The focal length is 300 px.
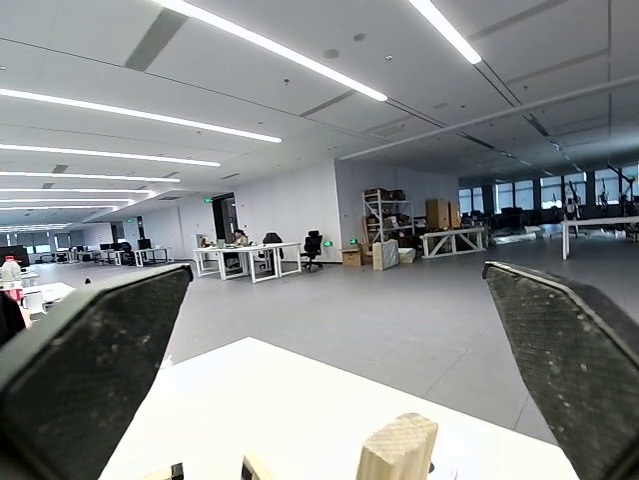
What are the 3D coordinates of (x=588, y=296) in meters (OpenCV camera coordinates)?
(0.053, 0.009, 0.062)

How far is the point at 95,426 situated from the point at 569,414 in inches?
3.75

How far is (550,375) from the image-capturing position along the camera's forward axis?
0.225 feet

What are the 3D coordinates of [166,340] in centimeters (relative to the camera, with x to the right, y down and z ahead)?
(-4.5, 2.3, 8.2)

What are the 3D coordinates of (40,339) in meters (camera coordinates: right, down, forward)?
(-0.048, 0.014, 0.050)

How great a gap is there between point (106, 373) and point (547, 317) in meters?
0.095

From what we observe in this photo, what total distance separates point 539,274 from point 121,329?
0.319 feet

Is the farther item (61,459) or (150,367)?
(150,367)

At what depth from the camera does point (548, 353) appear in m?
0.069

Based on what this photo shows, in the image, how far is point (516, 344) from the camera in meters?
0.081

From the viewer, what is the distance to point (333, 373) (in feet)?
2.207

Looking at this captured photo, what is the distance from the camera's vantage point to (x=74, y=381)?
0.053 metres

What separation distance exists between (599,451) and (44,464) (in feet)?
0.318

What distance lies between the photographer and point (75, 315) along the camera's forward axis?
5.6 cm

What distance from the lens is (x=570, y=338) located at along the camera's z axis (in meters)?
0.063

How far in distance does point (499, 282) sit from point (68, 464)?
0.340ft

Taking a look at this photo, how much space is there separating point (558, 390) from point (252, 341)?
0.937 metres

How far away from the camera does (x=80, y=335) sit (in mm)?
55

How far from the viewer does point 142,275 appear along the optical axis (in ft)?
0.249
